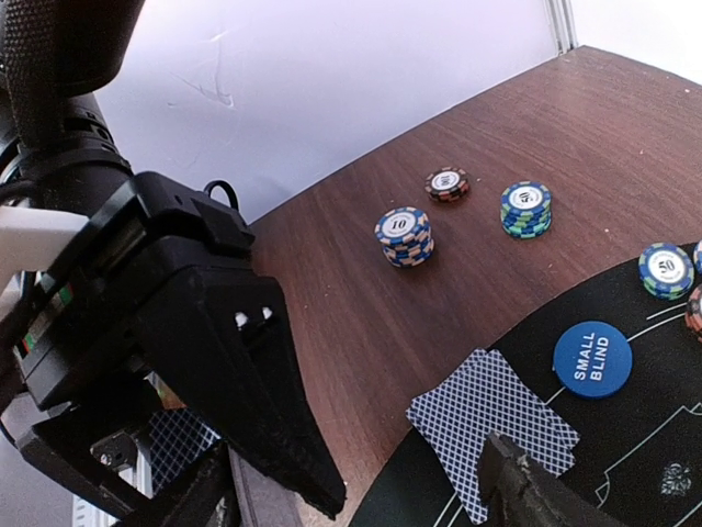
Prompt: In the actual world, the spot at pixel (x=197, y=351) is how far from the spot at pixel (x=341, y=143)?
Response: 17.9 inches

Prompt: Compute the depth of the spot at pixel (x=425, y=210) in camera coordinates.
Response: 13.0 inches

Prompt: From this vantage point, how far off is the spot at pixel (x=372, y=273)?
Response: 12.0 inches

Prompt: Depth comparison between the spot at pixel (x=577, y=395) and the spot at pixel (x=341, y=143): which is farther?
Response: the spot at pixel (x=341, y=143)

